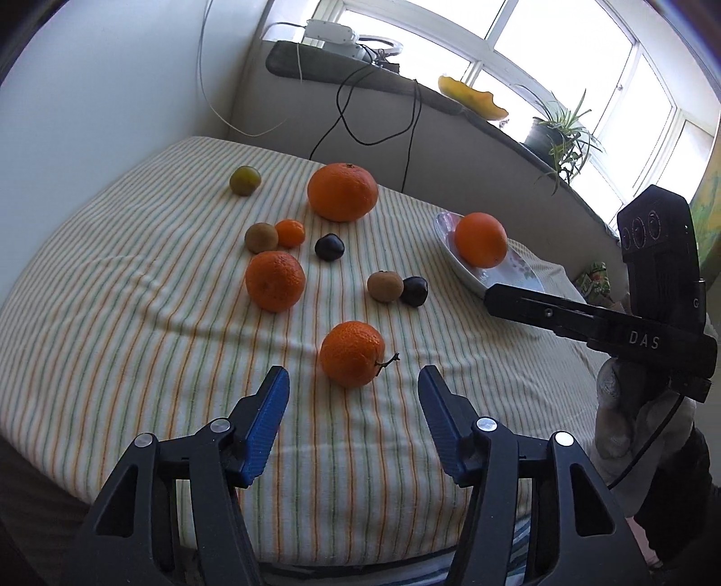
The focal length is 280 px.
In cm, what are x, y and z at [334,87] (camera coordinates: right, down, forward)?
(-4.3, -42.0, 43.2)

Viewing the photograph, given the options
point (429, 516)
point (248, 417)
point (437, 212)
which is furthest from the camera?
point (437, 212)

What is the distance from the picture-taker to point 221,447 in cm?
6.4

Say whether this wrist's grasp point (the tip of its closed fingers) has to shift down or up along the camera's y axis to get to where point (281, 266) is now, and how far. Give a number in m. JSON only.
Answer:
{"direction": "up", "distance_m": 0.054}

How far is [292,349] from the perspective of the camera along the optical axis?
0.159m

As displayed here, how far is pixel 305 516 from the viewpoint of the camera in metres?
0.099

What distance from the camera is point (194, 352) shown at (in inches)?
5.29

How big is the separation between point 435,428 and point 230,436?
0.069 m

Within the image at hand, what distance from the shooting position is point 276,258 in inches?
6.40

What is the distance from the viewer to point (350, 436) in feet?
0.446

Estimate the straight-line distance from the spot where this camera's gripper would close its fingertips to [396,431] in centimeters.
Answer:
5.0

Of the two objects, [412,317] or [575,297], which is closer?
[412,317]

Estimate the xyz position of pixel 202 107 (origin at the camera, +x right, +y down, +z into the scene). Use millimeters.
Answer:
(-258, -320, 329)

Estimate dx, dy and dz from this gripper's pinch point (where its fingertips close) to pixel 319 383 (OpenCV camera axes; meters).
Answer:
(-0.020, 0.014, 0.022)

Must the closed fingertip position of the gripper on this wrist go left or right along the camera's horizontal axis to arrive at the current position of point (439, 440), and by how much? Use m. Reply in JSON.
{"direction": "right", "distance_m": 0.029}

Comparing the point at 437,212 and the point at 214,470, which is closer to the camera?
the point at 214,470

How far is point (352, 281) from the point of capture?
223 millimetres

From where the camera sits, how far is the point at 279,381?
0.101m

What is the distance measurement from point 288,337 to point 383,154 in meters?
0.516

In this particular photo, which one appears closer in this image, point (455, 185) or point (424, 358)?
point (424, 358)

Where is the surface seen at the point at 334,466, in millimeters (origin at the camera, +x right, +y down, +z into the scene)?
(-11, 84, 121)

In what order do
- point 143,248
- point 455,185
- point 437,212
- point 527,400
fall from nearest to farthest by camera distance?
point 143,248 → point 527,400 → point 437,212 → point 455,185

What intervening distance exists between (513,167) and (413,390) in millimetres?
635

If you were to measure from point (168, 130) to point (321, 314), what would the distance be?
358mm

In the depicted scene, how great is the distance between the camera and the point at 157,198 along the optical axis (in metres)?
0.212

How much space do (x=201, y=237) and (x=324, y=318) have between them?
0.399ft

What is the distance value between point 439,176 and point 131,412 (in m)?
0.665
